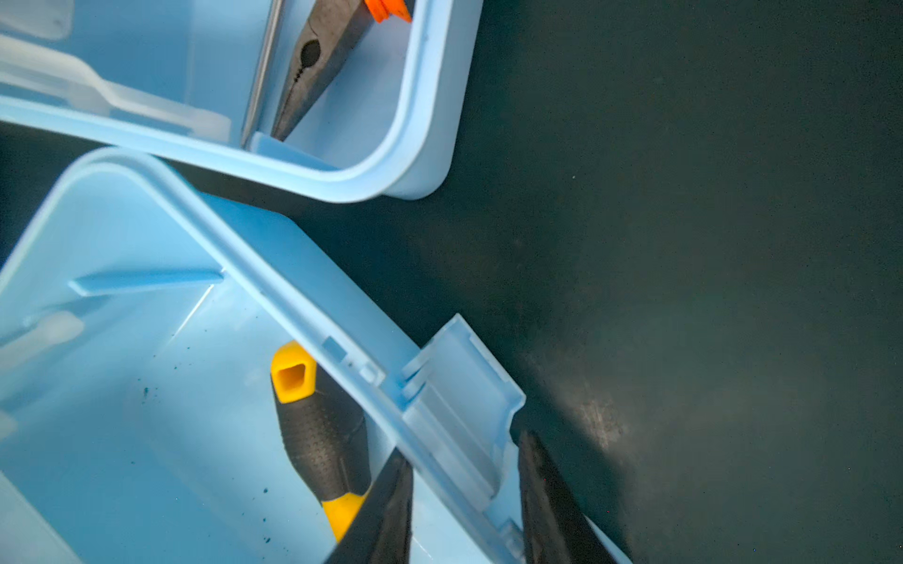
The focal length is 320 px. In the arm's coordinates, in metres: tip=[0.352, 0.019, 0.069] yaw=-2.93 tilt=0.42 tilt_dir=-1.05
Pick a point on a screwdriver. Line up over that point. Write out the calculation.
Screwdriver: pixel (321, 416)
Going straight down, the gripper lands at: (455, 458)
Offset right in the image ≈ -0.061 m
Offset up in the image ≈ -0.005 m (measured in the arm's xy plane; from this camera angle, the point appears above the landing spot)
Image right, in the arm's axes = (cos(yaw), sin(yaw)) = (cos(-2.93), sin(-2.93)) = (-0.978, -0.210)
Image up, in the arm's axes = (-sin(yaw), cos(yaw)) = (0.210, -0.978)
Move = offset right × image right + offset up × image up = -0.061 × (-0.978, -0.210) + (-0.005) × (0.210, -0.978) = (0.059, 0.018) m
Goal = tip + move = (0.352, 0.019) + (0.059, 0.018) = (0.411, 0.037) m
Distance to move = √(0.059² + 0.018²) = 0.062 m
Lined up to begin with (within 0.02 m)? 0.062 ≥ 0.02, so no
